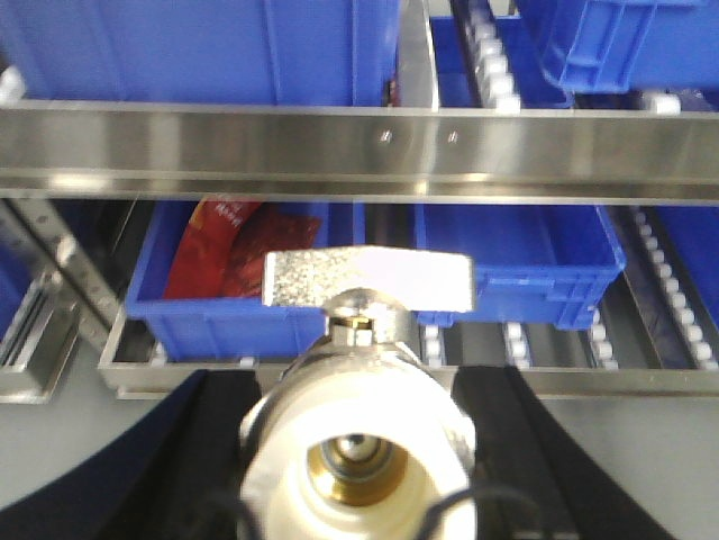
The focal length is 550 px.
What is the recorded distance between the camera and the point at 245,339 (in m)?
0.93

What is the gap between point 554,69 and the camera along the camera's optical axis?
545 mm

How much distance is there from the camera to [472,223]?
1110 mm

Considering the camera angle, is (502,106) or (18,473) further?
(18,473)

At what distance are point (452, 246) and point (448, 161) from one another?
0.59m

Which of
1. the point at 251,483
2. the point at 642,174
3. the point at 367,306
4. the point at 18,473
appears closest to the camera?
the point at 251,483

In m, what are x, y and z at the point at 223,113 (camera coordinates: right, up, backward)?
(-0.107, 0.113, -0.480)

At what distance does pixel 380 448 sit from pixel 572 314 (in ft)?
3.10

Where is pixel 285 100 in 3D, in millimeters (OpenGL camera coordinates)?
(-55, 128, -496)

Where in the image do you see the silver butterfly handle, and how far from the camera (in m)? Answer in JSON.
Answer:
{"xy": [370, 280], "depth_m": 0.153}

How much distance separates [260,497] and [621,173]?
0.53m

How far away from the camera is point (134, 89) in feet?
1.63

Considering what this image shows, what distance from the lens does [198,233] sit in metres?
0.96

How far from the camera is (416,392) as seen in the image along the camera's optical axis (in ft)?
0.33

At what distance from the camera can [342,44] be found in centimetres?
45.4

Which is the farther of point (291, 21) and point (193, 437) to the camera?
point (291, 21)

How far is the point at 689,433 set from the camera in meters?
1.05

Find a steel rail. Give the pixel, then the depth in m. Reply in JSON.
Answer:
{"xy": [360, 147], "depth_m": 0.500}
